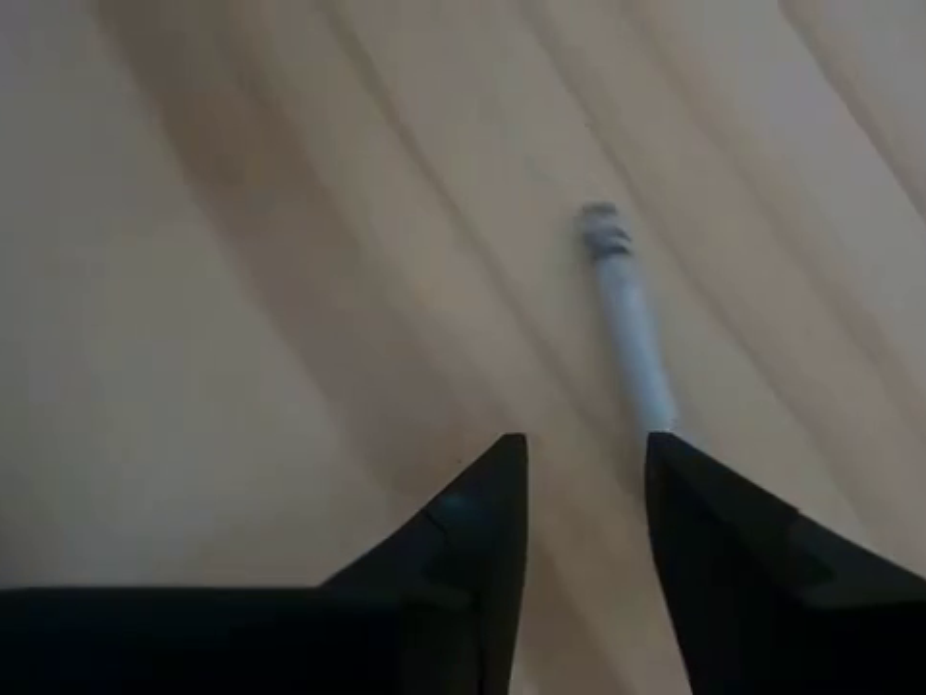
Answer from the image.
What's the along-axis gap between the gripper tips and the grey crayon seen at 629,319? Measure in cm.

4.3

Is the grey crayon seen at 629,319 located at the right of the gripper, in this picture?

yes

